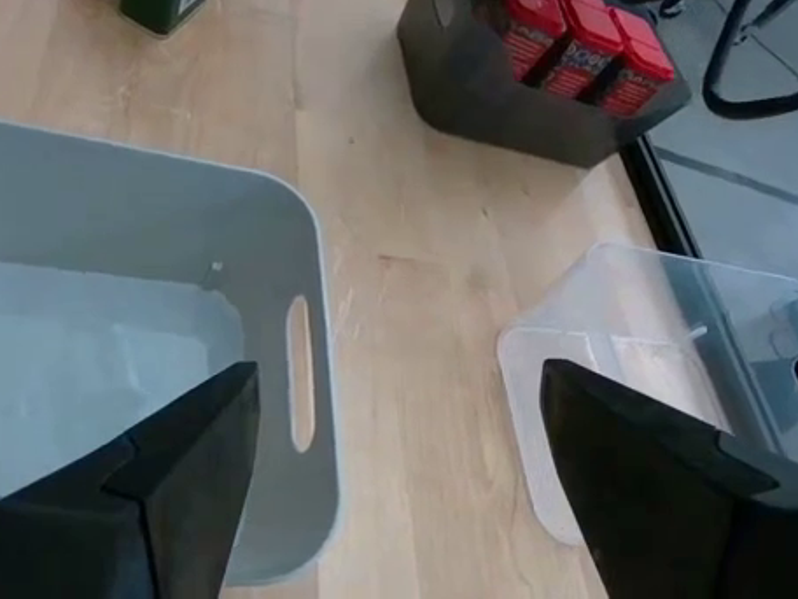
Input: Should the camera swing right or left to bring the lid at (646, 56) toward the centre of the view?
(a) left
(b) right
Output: b
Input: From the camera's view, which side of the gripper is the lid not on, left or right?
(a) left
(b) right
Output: a
